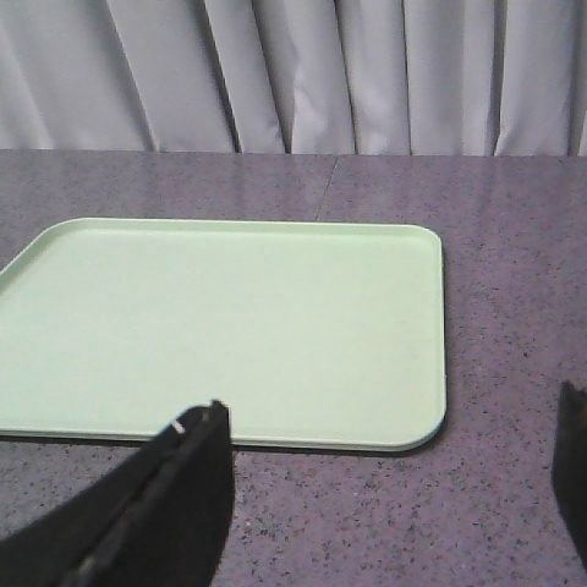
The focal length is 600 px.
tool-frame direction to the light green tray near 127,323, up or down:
down
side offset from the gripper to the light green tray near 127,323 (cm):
left: 20
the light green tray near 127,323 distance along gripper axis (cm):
33
